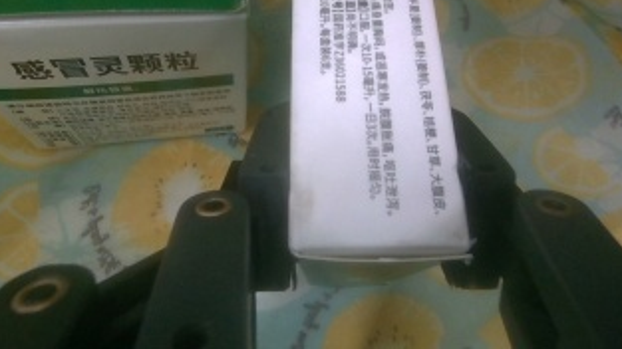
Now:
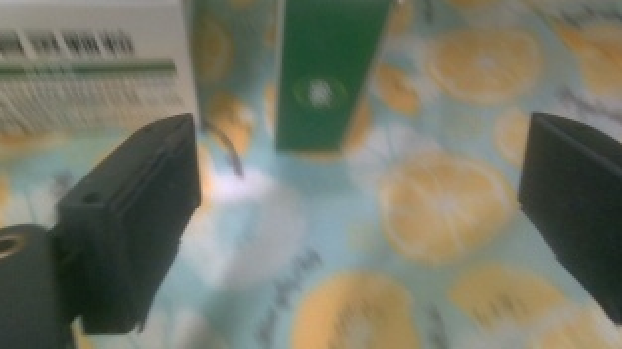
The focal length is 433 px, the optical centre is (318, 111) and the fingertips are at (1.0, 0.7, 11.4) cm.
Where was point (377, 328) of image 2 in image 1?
out of view
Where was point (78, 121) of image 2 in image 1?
[128, 133]
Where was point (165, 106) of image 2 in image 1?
[217, 114]
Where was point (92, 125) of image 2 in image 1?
[141, 136]
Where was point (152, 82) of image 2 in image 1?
[207, 94]
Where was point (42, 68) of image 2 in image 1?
[101, 86]
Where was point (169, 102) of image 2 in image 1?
[222, 110]
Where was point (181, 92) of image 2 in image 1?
[235, 101]
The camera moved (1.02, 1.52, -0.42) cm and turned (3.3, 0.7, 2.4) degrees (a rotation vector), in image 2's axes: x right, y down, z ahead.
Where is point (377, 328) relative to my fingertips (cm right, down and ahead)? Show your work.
In image 1: out of view, so can't triangulate
Depth ≈ 14.8 cm
Right of the camera = (x - centre x) * depth / focal length = (377 - 318) * 14.8 / 433 = 2.0 cm
Down from the camera = (y - centre y) * depth / focal length = (328 - 111) * 14.8 / 433 = 7.4 cm
From the fingertips = (right, down, depth) - fingertips = (2.0, 7.4, 14.8) - (1.0, 0.7, 11.4) = (1.0, 6.7, 3.4) cm
Between the fingers? no
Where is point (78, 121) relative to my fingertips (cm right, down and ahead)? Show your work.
In image 1: (128, 133)
Lens distortion: small
Without the rotation = (128, 133) rotated by (-3.3, -0.7, -2.4) degrees = (122, 166)
Disparity in y = 166 - 121 = 45 px
Pixels from centre = 166 - 111 = 55 px
Depth = (focal length * move down - pixels from centre * move ahead) / disparity = (433 * 1.52 - 55 * (-0.42)) / 45 = (658.16 - (-23.1)) / 45 = 681.26 / 45 = 15.1 cm
Right of the camera = (x - centre x) * depth / focal length = (78 - 318) * 15.1 / 433 = -8.4 cm
Down from the camera = (y - centre y) * depth / focal length = (121 - 111) * 15.1 / 433 = 0.3 cm
From the fingertips = (right, down, depth) - fingertips = (-8.4, 0.3, 15.1) - (1.0, 0.7, 11.4) = (-9.4, -0.4, 3.7) cm
Between the fingers? no
